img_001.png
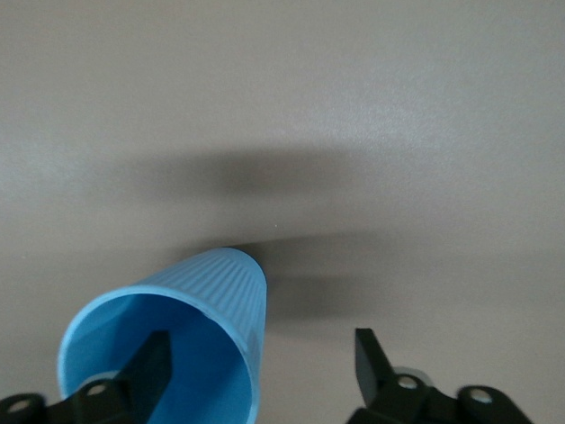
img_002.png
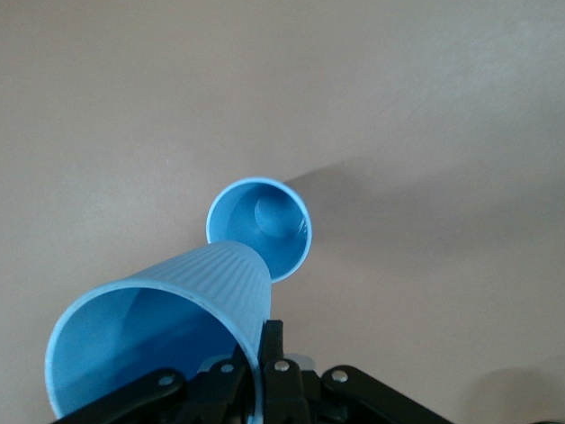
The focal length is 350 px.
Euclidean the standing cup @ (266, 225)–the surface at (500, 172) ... 23 centimetres
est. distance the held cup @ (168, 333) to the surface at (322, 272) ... 20 centimetres
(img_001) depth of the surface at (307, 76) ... 21 centimetres
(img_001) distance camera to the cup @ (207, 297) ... 14 centimetres
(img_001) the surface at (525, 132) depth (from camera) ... 21 centimetres
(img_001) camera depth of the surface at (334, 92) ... 21 centimetres
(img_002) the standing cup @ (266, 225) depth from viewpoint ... 36 centimetres
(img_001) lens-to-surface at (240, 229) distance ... 23 centimetres
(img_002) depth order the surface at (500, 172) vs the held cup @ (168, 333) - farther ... the surface at (500, 172)
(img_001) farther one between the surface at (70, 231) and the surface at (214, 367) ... the surface at (70, 231)
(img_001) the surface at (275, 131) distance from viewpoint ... 22 centimetres
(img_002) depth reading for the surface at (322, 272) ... 37 centimetres
